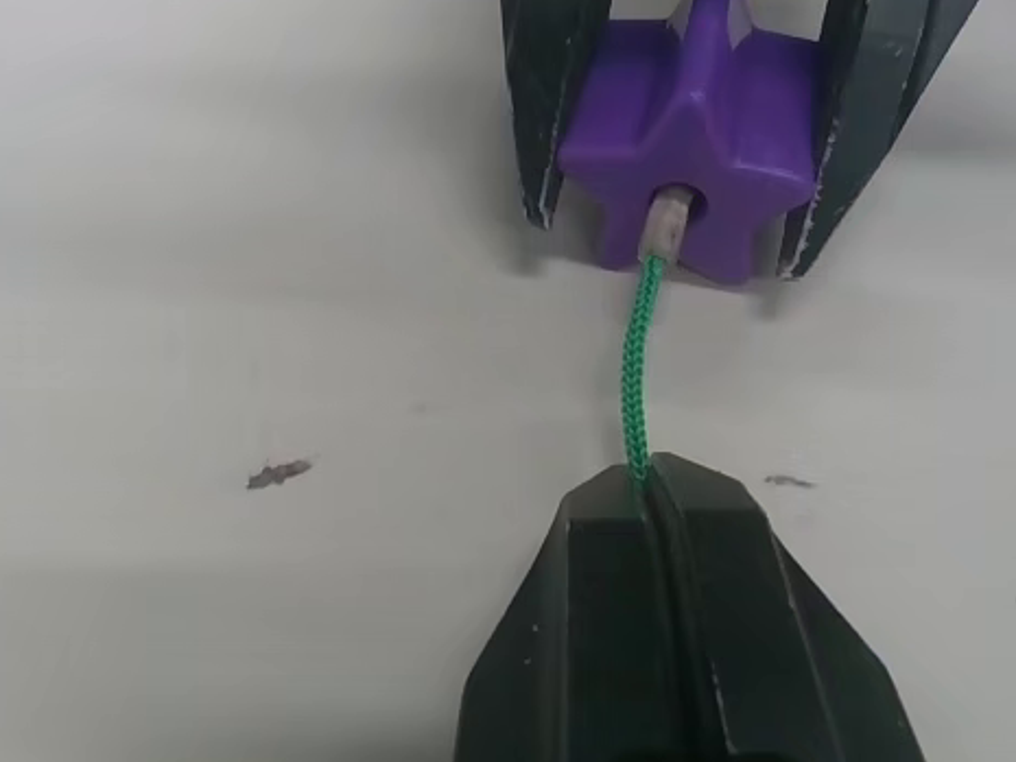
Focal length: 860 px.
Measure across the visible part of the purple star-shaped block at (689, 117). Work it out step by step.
Actual size ≈ 3.2 cm
Opposite edges: (580, 102), (812, 135)
Apparent size = √((812 - 580)² + (135 - 102)²) = 234 px
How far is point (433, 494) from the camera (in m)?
0.112
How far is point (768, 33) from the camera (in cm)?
12.4
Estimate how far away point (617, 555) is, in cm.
7.3
